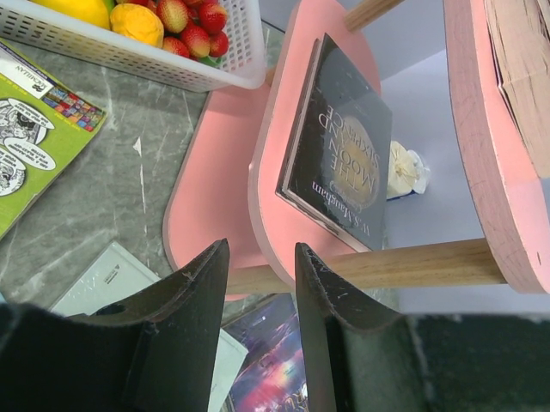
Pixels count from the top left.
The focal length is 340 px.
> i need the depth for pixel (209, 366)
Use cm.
10.8 centimeters
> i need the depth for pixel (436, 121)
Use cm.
79.1 centimeters
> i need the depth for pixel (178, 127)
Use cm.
47.0 centimeters
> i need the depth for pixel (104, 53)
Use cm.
36.8 centimeters
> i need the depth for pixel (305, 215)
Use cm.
31.6 centimeters
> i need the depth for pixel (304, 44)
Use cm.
37.9 centimeters
